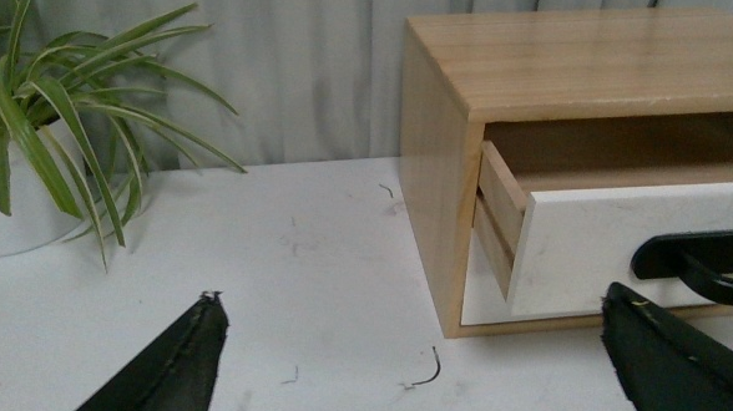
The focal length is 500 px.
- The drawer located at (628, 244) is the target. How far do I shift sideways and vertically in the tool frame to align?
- 13.6 centimeters right, 8.8 centimeters down
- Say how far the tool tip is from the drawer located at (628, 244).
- Roughly 20.8 centimeters
